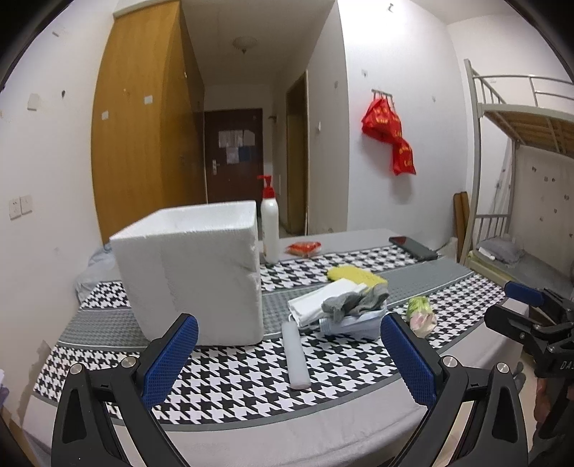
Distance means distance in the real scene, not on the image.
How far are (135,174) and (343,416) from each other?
1.602 m

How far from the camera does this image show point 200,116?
2.849 meters

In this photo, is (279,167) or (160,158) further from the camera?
(279,167)

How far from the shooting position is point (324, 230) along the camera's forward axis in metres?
2.003

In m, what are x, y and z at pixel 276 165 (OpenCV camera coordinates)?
(-0.204, -1.395, 3.463)

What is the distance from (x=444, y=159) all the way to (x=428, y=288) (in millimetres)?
1958

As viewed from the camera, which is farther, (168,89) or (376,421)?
(168,89)

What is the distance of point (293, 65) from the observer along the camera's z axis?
2.076 m

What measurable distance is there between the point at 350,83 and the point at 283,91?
190.1 cm

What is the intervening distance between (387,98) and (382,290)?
5.585ft

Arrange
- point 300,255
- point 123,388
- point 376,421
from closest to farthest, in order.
point 123,388 → point 376,421 → point 300,255

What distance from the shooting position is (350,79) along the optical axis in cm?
117.7

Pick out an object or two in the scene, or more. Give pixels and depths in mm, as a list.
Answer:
- houndstooth-covered table (230,381): 216 mm

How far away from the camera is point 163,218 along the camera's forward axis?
0.330 metres

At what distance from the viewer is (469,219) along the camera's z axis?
43.21 inches

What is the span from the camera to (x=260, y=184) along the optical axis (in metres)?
3.863

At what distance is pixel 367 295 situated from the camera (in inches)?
11.72

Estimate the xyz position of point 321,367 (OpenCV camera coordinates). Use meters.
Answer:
(0.039, 0.140, 0.237)
